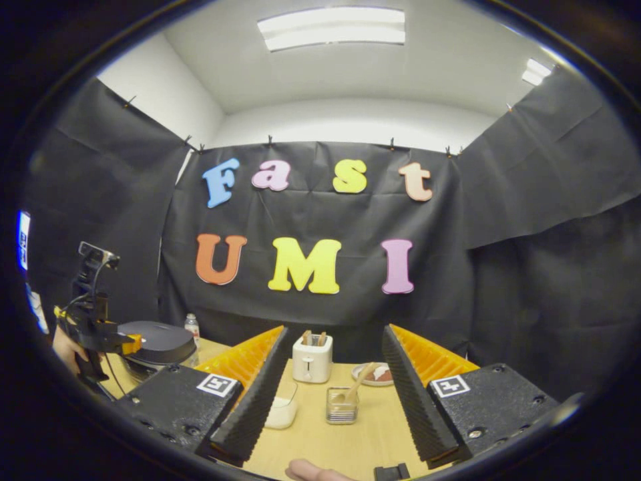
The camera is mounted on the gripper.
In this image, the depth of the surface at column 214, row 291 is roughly 101.1 cm.
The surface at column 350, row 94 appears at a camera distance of 181.9 cm.
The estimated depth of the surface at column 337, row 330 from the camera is 95.0 cm.
